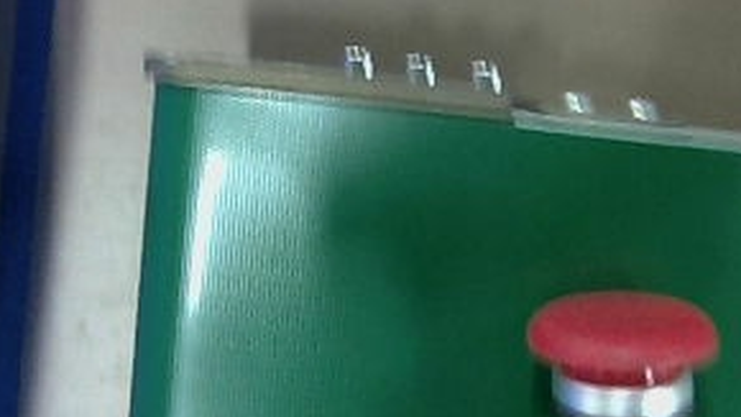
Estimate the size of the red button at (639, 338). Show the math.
Actual span ~ 4.2 cm
Edges: (527, 338), (719, 338)
Apparent span = 719 - 527 = 192 px
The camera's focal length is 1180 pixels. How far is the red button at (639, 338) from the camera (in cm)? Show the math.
Distance = focal length * actual span / apparent span = 1180 * 4.2 / 192 = 25.8 cm
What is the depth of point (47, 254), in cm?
33.4
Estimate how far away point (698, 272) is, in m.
0.267
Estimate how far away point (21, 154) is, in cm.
33.1
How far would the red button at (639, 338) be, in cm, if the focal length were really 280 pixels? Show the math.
Distance = focal length * actual span / apparent span = 280 * 4.2 / 192 = 6.1 cm
